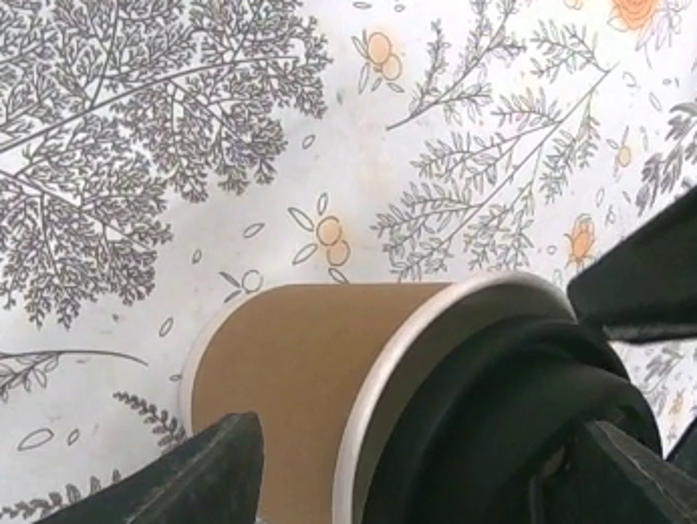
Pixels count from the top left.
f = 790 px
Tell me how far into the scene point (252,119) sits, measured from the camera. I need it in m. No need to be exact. 0.23
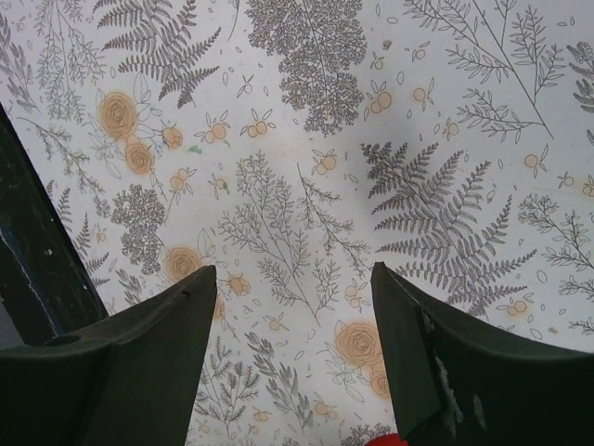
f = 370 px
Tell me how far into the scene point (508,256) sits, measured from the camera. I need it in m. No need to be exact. 0.26
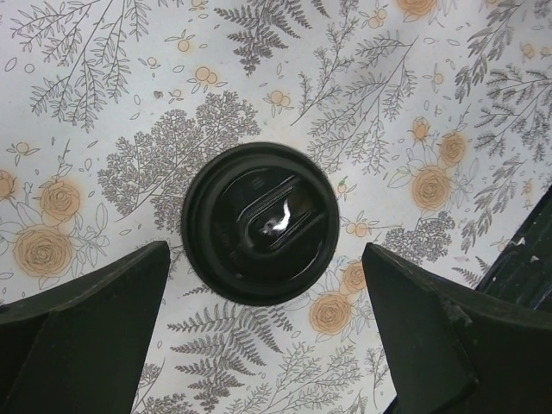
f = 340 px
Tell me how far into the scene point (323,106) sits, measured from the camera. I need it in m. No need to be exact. 0.28
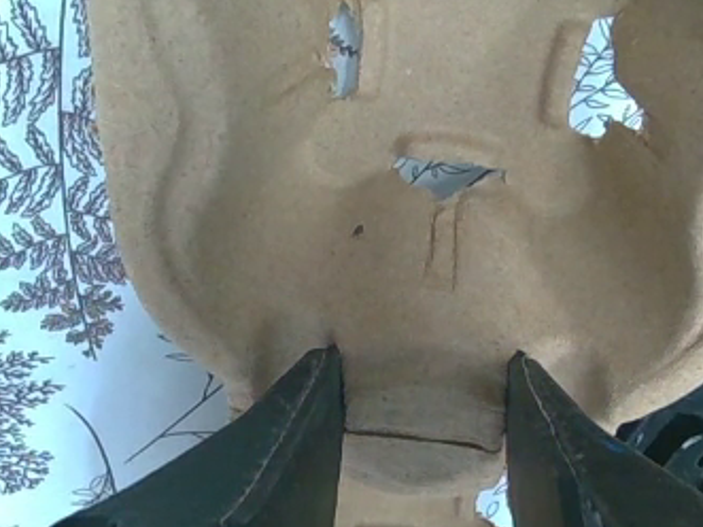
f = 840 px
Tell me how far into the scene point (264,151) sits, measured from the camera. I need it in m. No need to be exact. 0.14
